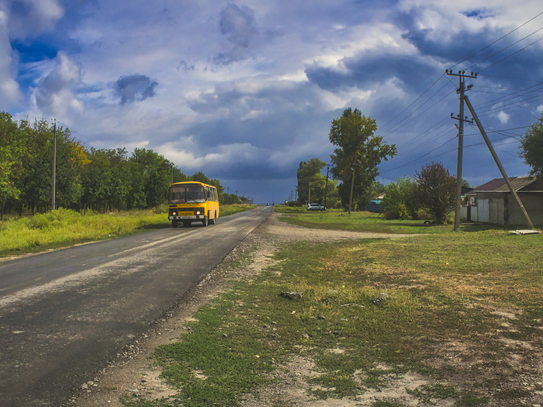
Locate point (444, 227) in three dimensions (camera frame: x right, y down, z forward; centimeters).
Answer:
(1387, 191, 3333)

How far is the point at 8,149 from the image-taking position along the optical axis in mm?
40694

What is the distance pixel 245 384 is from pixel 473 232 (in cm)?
2414

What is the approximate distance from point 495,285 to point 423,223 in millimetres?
32381

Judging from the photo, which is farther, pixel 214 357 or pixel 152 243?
pixel 152 243

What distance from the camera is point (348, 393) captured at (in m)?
4.07

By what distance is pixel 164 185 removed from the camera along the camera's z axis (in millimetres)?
76615

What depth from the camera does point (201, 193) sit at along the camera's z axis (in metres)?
30.7

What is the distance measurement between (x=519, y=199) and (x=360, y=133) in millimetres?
36669

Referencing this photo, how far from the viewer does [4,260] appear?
12816mm

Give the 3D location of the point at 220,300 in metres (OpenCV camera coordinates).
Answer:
(-1.04, 1.94, 8.10)

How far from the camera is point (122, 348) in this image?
5.18 metres

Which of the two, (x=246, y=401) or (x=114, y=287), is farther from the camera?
(x=114, y=287)

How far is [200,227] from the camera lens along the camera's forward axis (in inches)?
1171

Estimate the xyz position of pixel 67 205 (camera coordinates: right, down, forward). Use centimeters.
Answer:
(-2689, 28, 5203)

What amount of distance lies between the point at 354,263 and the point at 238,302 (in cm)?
635

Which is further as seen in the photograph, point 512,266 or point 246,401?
point 512,266

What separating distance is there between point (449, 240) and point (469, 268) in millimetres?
9411

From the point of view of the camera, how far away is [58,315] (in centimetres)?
654

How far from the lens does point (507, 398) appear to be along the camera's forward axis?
3.89 metres

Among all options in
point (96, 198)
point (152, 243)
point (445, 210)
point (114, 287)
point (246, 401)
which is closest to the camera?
point (246, 401)

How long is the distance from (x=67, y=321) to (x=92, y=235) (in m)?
16.8

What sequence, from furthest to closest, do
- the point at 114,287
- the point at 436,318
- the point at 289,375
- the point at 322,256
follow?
the point at 322,256
the point at 114,287
the point at 436,318
the point at 289,375
